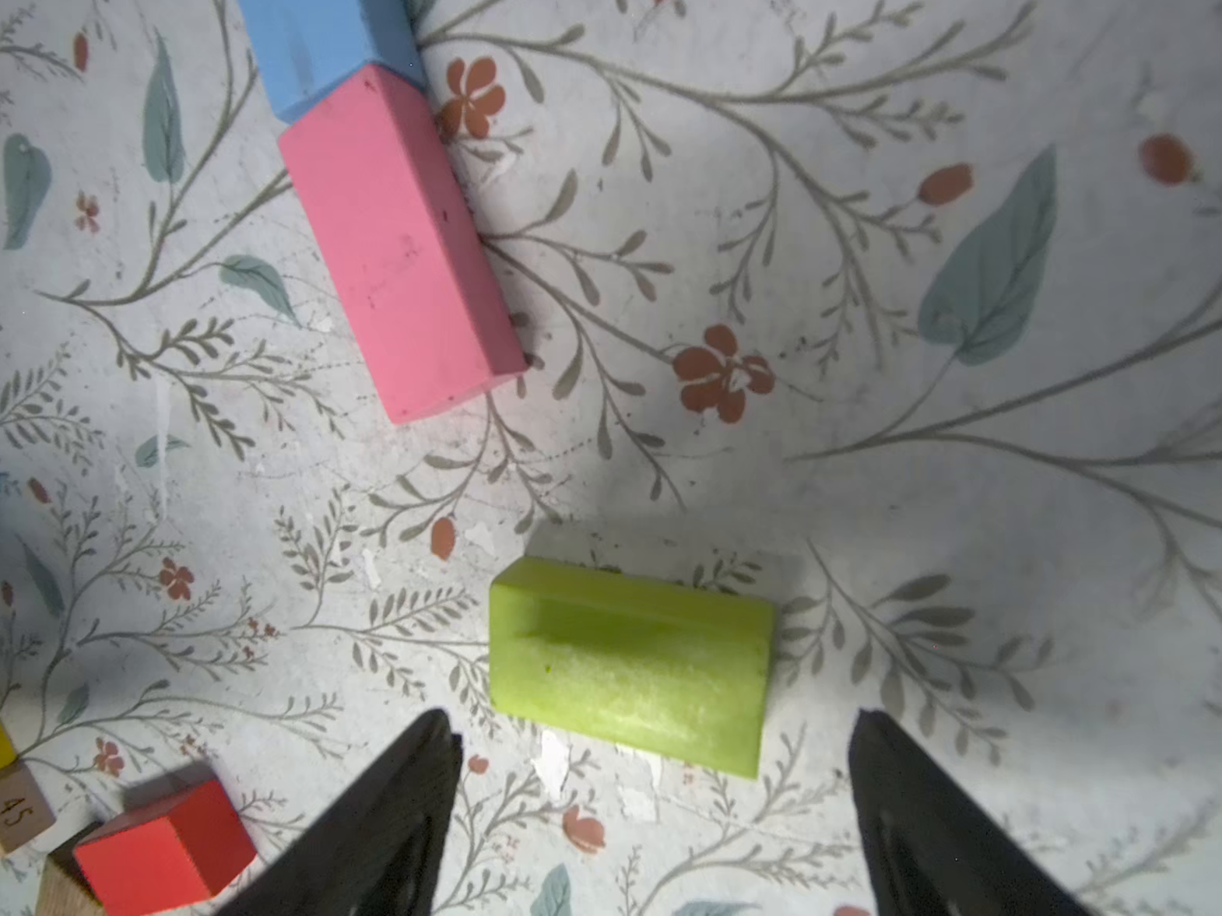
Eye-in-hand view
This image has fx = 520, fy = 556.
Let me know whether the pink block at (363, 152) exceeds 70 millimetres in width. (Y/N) N
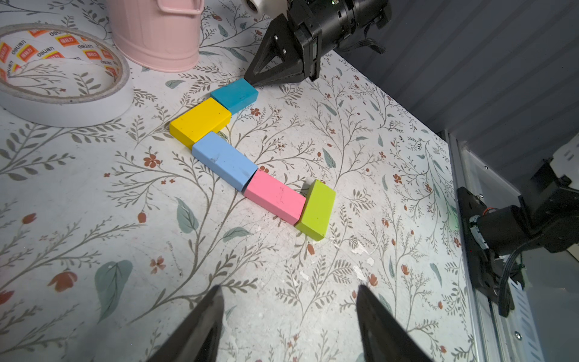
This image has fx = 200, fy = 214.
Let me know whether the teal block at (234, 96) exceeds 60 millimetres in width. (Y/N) N
